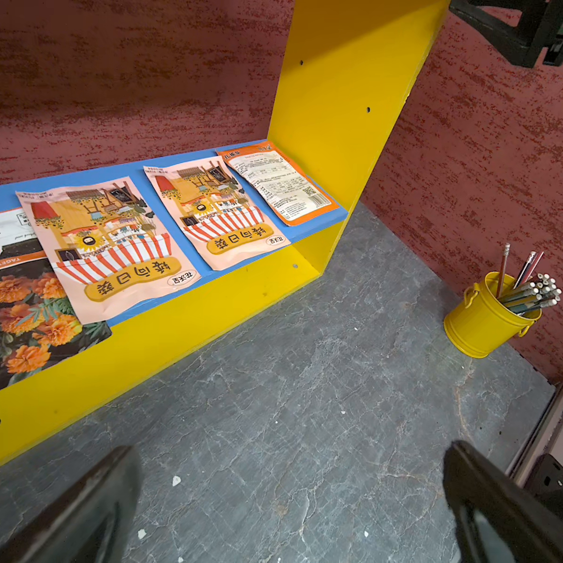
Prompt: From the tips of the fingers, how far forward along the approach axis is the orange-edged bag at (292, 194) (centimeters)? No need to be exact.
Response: 40

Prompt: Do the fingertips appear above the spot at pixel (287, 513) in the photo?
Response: yes

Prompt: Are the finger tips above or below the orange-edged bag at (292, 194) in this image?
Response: below

